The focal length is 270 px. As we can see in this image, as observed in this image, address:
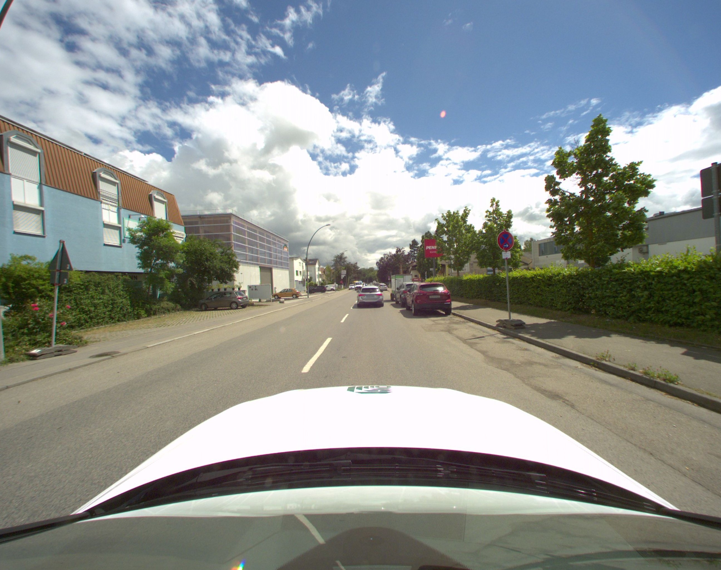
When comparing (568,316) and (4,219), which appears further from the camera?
(4,219)

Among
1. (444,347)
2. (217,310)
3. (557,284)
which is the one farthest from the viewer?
(217,310)

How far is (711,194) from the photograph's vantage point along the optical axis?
5.61m

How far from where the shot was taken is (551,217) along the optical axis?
8.98 meters

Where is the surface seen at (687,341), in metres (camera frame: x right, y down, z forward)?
(6.47, 1.14, 5.42)

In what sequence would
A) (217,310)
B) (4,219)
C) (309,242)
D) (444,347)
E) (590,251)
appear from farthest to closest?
(309,242)
(217,310)
(4,219)
(590,251)
(444,347)

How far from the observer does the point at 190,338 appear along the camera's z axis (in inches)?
364

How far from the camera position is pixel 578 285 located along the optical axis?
909 cm

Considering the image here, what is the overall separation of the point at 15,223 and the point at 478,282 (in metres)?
25.9

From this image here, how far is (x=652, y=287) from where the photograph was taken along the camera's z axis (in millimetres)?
6458

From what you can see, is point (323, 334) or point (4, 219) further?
point (4, 219)

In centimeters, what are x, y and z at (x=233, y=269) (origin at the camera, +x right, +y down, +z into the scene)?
(-1192, -119, 2431)

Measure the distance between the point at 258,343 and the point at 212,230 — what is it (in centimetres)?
3865

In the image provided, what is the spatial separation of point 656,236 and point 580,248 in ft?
156

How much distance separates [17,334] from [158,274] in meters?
12.5

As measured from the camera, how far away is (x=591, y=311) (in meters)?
8.93

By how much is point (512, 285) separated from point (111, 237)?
87.5ft

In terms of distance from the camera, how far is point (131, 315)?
17247mm

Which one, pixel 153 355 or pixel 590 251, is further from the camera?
pixel 590 251

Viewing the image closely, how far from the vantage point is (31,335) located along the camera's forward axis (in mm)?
7166

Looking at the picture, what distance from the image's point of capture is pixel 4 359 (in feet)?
20.6

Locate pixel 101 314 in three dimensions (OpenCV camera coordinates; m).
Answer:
(-15.11, 1.74, 15.46)

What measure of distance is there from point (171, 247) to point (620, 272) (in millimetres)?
23104
